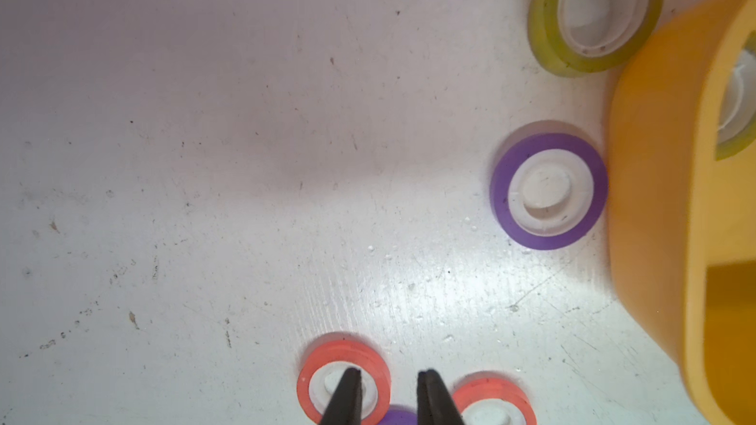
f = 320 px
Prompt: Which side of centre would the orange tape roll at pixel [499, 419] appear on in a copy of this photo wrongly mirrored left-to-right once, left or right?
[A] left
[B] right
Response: [A]

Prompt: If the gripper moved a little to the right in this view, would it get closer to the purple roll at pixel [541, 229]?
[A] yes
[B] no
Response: [A]

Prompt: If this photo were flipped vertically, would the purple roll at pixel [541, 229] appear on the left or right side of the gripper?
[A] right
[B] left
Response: [A]

